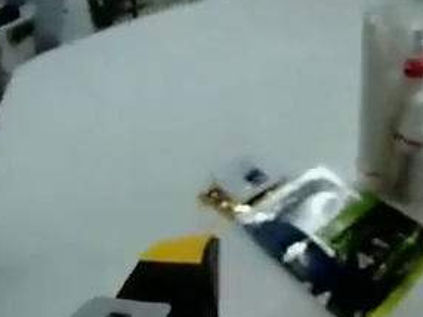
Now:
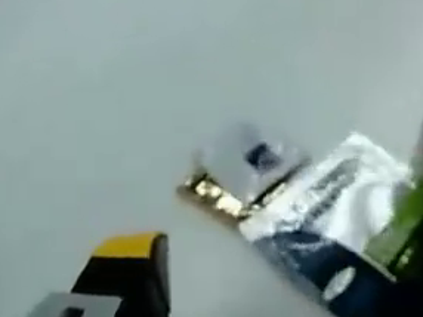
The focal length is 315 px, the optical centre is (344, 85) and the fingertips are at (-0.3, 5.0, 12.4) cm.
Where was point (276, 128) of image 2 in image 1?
[267, 159]
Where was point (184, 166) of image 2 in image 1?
[203, 181]
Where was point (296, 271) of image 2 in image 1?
[268, 244]
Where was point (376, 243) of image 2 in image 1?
[323, 230]
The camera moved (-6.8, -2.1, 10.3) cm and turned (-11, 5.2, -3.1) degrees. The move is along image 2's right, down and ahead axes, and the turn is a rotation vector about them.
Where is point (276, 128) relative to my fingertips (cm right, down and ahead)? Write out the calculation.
Same point in image 1: (267, 159)
Lens distortion: too large to triangulate
Depth ≈ 24.5 cm
Right of the camera = (x − centre x) × depth / focal length = (276 − 344) × 24.5 / 315 = -5.3 cm
Down from the camera = (y − centre y) × depth / focal length = (128 − 85) × 24.5 / 315 = 3.3 cm
From the fingertips = (right, down, depth) − fingertips = (-5.3, 3.3, 24.5) − (-0.3, 5.0, 12.4) = (-5.0, -1.7, 12.1) cm
Would the fingertips close on that exact spot? no
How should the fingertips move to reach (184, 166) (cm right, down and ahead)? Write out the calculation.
Same point in image 1: (203, 181)
Lens distortion: too large to triangulate
Depth ≈ 20.4 cm
Right of the camera ≈ -11.7 cm
Down from the camera ≈ 6.0 cm
From the fingertips = (right, down, depth) − fingertips = (-11.7, 6.0, 20.4) − (-0.3, 5.0, 12.4) = (-11.4, 1.0, 8.0) cm
Would the fingertips close on that exact spot? no
